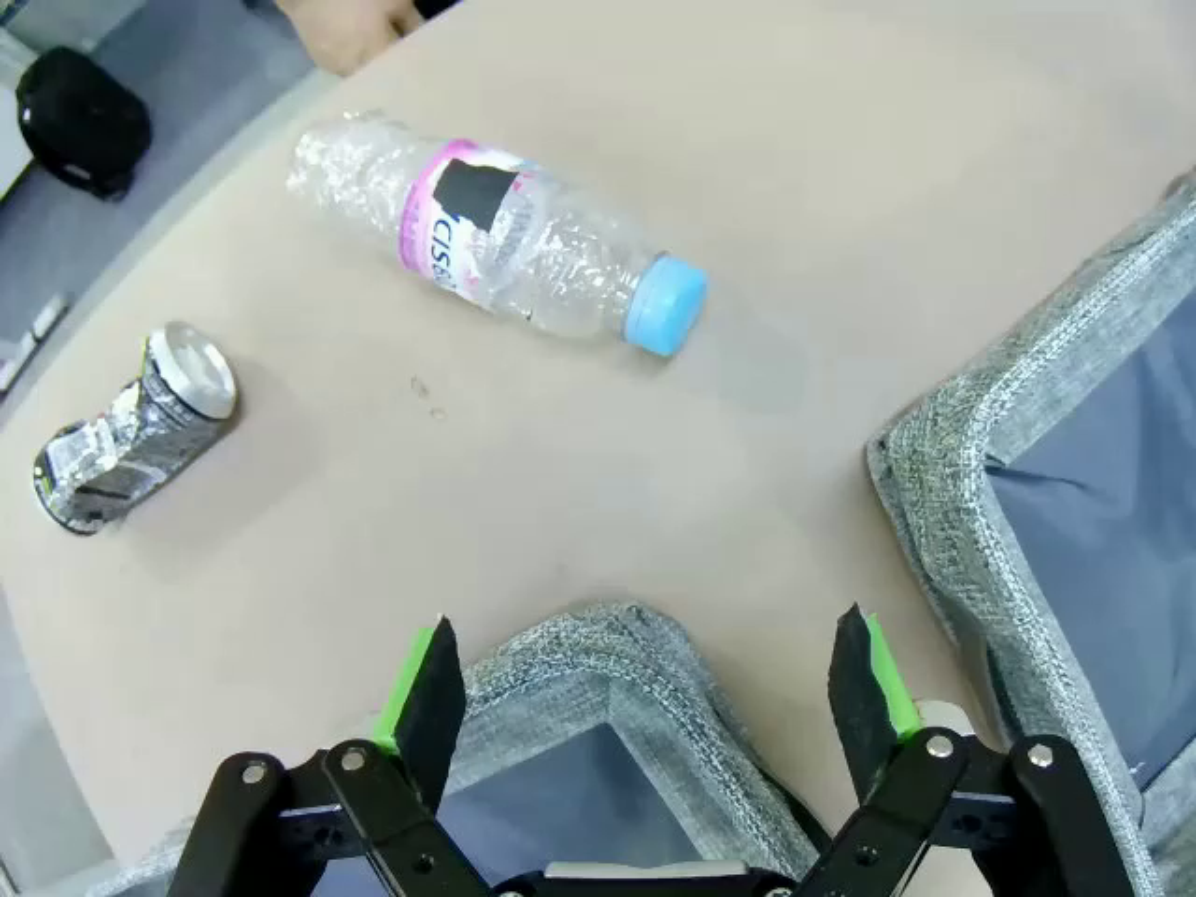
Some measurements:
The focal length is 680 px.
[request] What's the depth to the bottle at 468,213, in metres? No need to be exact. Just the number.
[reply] 0.21
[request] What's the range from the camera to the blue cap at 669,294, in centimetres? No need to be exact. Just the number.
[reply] 21
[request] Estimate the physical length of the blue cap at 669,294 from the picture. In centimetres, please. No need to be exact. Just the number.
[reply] 3
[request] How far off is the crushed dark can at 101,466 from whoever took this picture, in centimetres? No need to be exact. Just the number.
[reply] 24
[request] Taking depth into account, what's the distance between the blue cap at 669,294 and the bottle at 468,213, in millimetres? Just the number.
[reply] 71
